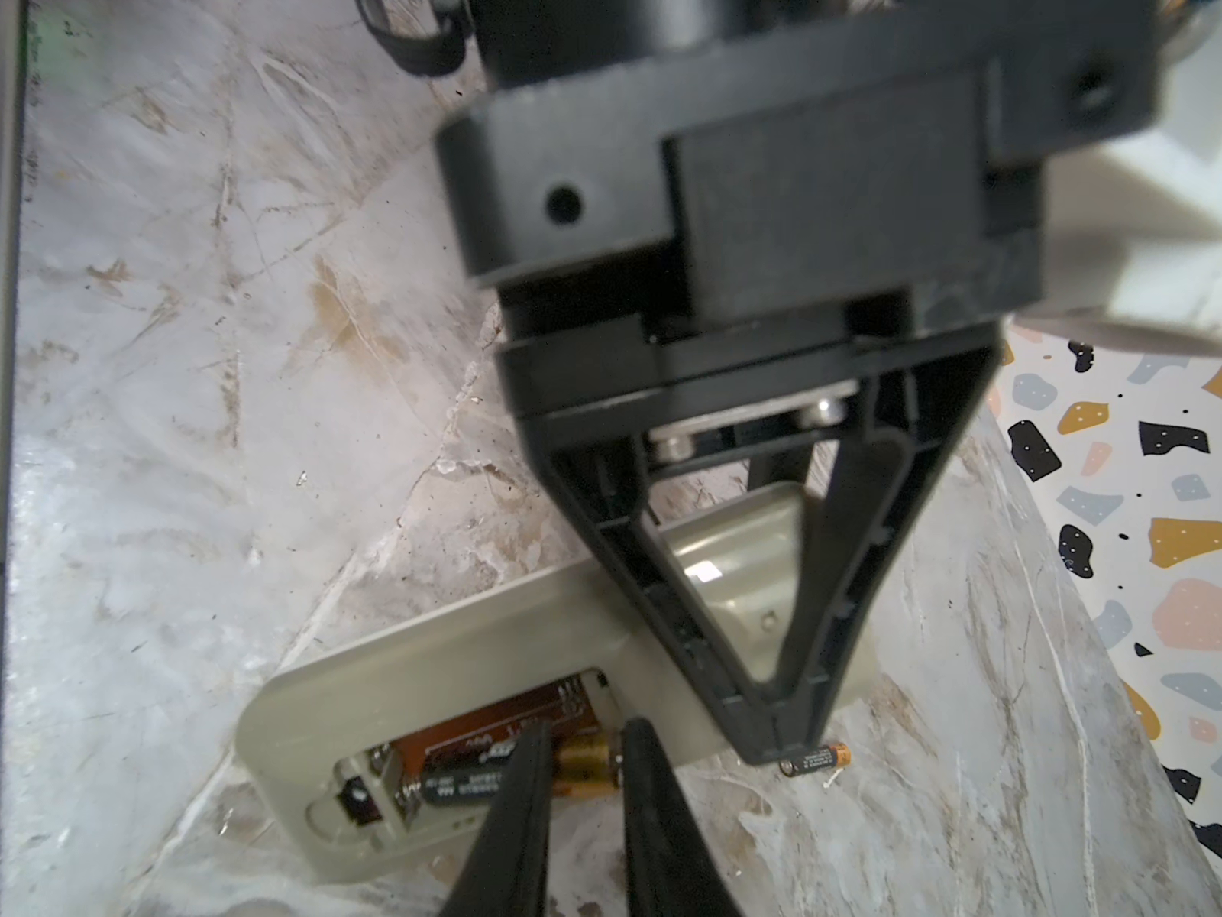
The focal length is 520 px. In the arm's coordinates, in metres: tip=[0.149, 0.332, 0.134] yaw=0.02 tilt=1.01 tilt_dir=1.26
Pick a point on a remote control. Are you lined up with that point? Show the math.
Remote control: pixel (462, 660)
Spot straight below the gripper: (565, 747)
Gap right in the image ~ -0.021 m
Gap up in the image ~ 0.014 m
Image right, in the arm's axes = (cos(yaw), sin(yaw)) = (cos(0.02), sin(0.02)) = (1.000, 0.020)
Image up, in the arm's axes = (-sin(yaw), cos(yaw)) = (-0.020, 1.000)
Move = gap right * image right + gap up * image up = -0.021 * (1.000, 0.020) + 0.014 * (-0.020, 1.000) = (-0.021, 0.014) m
Goal = tip + move = (0.149, 0.332) + (-0.021, 0.014) = (0.128, 0.346) m
Length of the move = sqrt((-0.021)**2 + 0.014**2) = 0.025 m
Lined up (within 0.02 m)? 0.025 >= 0.02, so no
